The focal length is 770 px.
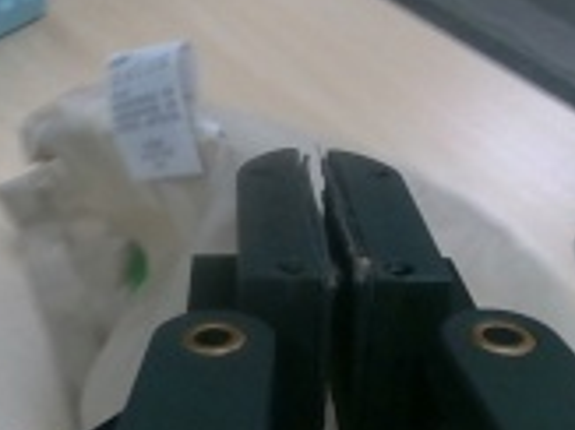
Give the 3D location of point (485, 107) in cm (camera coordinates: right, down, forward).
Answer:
(11.0, -6.1, 43.3)

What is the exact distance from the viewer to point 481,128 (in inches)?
16.56

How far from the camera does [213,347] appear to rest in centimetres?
7.0

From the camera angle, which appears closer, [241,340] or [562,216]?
[241,340]

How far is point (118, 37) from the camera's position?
410mm

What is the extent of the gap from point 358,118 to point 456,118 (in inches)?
2.25

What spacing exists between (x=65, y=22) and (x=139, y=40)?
0.139 ft

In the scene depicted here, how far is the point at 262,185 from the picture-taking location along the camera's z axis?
0.098 meters

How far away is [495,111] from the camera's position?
43.3cm

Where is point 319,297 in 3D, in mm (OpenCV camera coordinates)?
(3, 8, 77)

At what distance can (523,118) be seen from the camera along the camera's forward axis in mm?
434

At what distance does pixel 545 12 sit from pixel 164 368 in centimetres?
190.6

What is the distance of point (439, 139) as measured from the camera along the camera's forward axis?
1.339 ft

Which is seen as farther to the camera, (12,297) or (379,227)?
(12,297)

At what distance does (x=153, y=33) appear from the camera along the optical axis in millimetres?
419

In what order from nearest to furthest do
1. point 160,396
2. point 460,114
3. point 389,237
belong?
point 160,396, point 389,237, point 460,114
